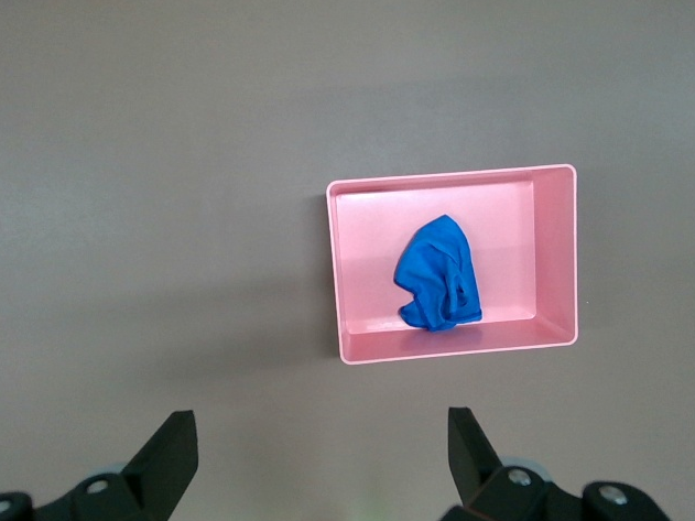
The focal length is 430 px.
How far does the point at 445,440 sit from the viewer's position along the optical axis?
0.691 metres

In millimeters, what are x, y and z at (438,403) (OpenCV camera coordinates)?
(147, 230, 682)

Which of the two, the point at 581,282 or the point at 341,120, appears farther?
the point at 581,282

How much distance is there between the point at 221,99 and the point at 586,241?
0.587 m

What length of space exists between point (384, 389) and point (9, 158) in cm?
65.7

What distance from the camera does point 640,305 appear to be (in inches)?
26.27

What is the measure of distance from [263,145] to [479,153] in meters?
0.319

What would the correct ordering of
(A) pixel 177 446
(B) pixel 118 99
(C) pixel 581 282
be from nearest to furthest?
(A) pixel 177 446
(B) pixel 118 99
(C) pixel 581 282

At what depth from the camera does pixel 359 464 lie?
2.274 ft

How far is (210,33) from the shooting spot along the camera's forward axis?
60.0cm

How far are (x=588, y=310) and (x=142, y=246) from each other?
0.696 m

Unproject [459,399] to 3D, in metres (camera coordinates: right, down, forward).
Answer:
(0.181, 0.223, 0.682)

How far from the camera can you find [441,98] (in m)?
0.619

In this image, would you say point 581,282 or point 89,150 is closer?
point 89,150

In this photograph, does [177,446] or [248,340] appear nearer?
[177,446]

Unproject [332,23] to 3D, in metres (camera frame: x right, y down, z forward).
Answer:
(-0.022, -0.336, 0.602)

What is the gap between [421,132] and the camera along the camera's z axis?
2.050 feet

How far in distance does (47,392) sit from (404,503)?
60.1 centimetres

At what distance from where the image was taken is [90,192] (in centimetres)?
62.6

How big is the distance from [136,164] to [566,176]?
60.1 centimetres

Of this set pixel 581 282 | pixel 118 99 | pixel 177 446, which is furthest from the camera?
pixel 581 282

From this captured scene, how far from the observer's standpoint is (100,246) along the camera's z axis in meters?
0.637

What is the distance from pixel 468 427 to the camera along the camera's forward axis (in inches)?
5.15
